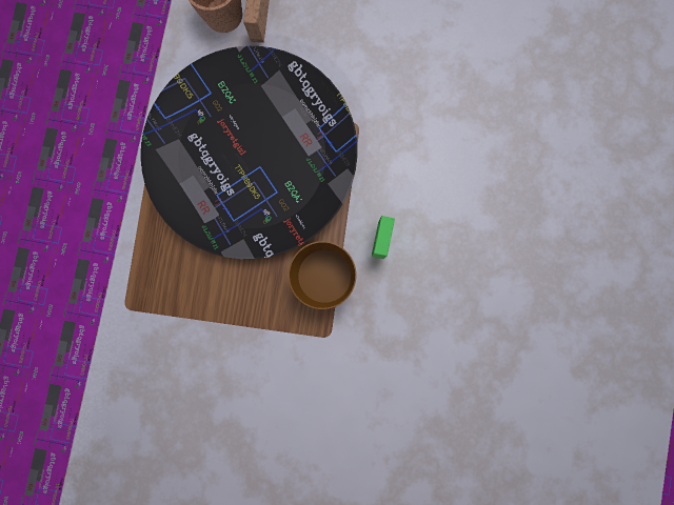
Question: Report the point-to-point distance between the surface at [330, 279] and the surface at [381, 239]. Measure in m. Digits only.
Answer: 0.083

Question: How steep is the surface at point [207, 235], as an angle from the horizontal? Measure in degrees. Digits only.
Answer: 26

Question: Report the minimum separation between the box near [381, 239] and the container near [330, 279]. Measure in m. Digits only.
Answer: 0.024

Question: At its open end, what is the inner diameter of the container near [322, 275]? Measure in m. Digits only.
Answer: 0.069

